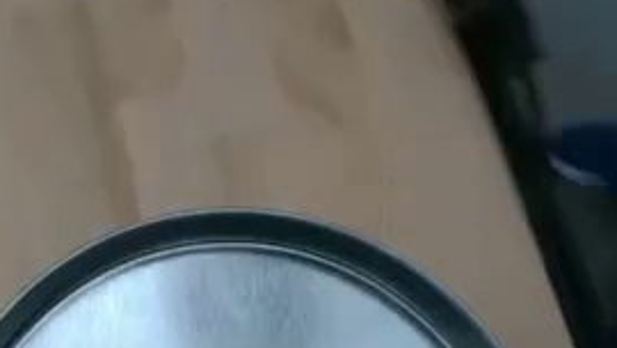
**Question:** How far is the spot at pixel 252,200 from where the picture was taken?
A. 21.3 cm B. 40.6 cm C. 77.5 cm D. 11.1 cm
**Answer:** B.

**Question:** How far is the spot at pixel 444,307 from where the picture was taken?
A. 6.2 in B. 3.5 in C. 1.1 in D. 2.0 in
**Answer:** B.

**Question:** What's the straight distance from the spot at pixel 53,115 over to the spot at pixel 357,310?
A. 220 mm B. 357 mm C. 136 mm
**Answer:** B.

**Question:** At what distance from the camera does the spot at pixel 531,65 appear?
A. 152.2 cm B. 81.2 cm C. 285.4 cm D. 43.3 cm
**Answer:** D.

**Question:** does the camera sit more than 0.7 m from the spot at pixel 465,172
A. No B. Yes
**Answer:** A.

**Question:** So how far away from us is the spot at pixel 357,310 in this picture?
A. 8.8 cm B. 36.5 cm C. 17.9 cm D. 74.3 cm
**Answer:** A.

